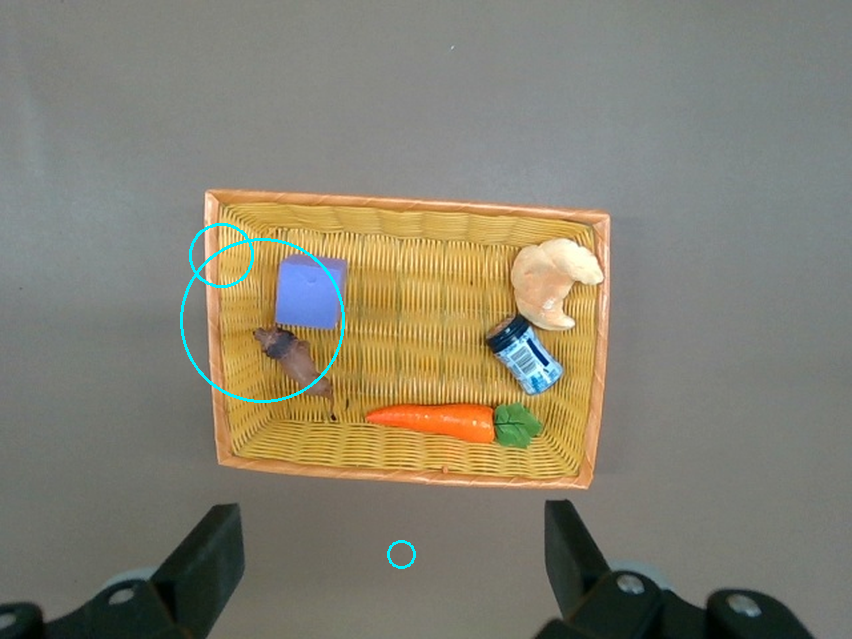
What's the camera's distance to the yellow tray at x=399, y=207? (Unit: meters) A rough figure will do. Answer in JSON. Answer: {"answer_m": 0.49}
